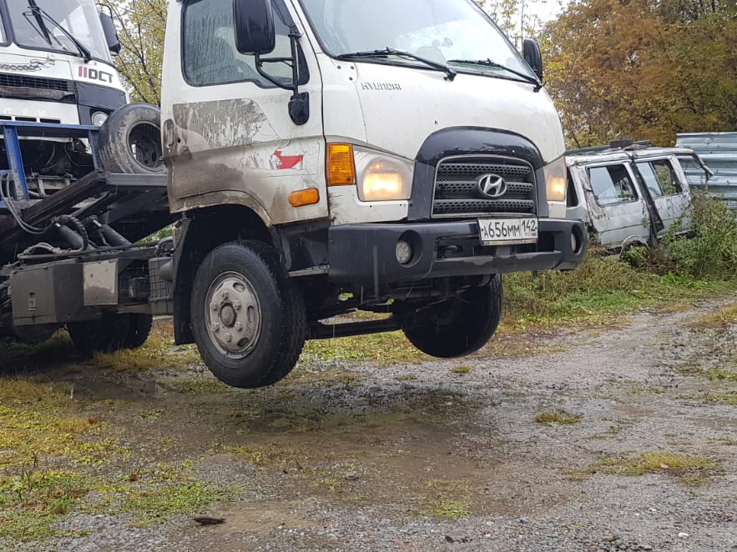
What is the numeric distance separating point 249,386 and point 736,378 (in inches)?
143

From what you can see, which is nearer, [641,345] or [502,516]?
[502,516]

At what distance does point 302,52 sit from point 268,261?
44.2 inches

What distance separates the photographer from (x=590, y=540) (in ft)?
11.8

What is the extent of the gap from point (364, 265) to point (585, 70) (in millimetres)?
18461

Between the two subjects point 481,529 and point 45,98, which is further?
point 45,98

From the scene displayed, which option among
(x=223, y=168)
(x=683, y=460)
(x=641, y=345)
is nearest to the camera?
(x=683, y=460)

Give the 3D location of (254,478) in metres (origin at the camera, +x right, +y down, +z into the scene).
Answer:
(-0.52, 0.92, 4.68)

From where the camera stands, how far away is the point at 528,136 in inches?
232

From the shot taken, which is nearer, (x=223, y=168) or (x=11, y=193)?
(x=223, y=168)

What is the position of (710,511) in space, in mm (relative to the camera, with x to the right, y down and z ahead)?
(1259, 871, 3946)

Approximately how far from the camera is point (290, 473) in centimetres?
476

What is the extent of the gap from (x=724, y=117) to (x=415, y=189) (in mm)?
16791

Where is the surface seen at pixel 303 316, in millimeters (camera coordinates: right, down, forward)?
(-351, 217, 5557)

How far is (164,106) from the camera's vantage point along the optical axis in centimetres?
621

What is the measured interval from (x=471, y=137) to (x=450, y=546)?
2553 millimetres

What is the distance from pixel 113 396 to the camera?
742 cm

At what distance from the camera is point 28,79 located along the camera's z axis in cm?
789

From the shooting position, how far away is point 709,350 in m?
8.77

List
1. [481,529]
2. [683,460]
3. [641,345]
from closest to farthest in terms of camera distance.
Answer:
[481,529], [683,460], [641,345]

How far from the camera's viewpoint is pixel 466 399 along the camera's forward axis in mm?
6786

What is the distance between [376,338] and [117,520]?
651 centimetres

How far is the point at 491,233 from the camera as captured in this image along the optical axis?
548 centimetres
